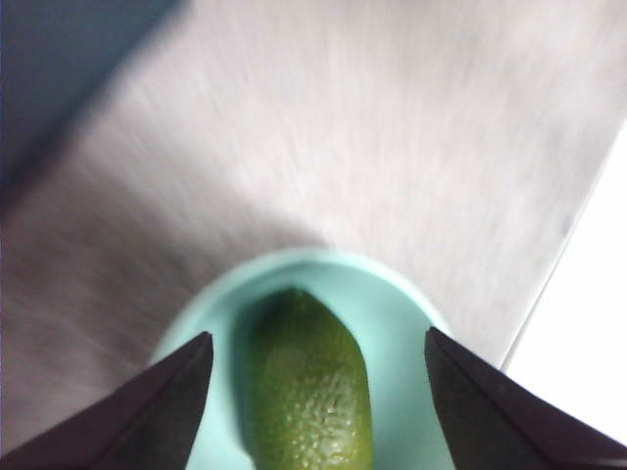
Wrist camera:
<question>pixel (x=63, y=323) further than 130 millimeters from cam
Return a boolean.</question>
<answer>True</answer>
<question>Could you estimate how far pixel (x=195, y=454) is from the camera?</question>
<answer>197 millimeters.</answer>
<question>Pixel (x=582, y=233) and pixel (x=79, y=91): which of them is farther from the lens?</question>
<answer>Pixel (x=582, y=233).</answer>
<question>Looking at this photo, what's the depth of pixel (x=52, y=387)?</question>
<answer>188 millimeters.</answer>
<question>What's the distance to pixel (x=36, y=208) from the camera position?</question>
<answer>200 millimeters.</answer>
